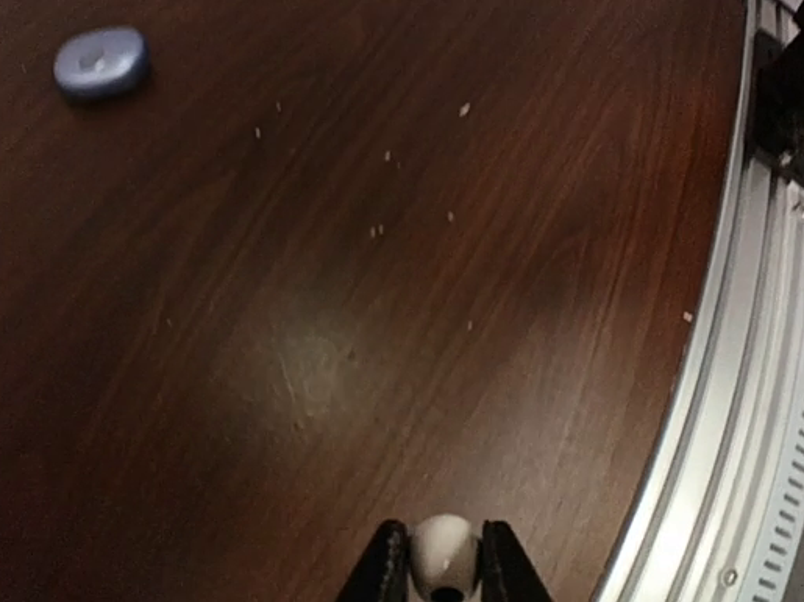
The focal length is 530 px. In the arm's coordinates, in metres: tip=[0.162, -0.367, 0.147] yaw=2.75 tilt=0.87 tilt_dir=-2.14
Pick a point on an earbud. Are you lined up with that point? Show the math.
Earbud: pixel (445, 545)
Spot straight below the gripper: (445, 544)
Gap right in the image ≈ -0.003 m
Gap up in the image ≈ 0.001 m
Image right, in the arm's axes = (cos(yaw), sin(yaw)) = (cos(2.75), sin(2.75)) = (-0.924, 0.382)
Image up, in the arm's axes = (-sin(yaw), cos(yaw)) = (-0.382, -0.924)
Move = gap right * image right + gap up * image up = -0.003 * (-0.924, 0.382) + 0.001 * (-0.382, -0.924) = (0.002, -0.002) m
Target = tip + move = (0.162, -0.367) + (0.002, -0.002) = (0.164, -0.369) m
Distance to move = sqrt(0.002^2 + (-0.002)^2) = 0.003 m
Lined up (within 0.02 m)? 0.003 < 0.02, so yes
